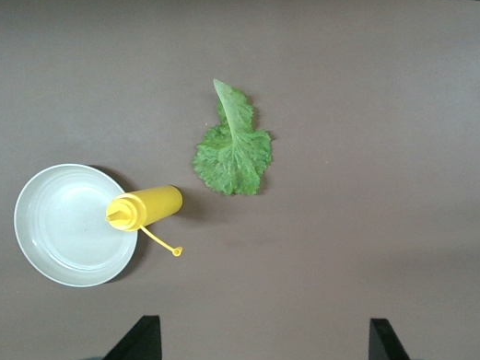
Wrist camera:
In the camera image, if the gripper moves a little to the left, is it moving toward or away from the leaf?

Toward.

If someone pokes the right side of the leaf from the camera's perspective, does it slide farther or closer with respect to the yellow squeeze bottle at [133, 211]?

Closer.

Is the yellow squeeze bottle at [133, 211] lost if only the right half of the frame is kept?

Yes.

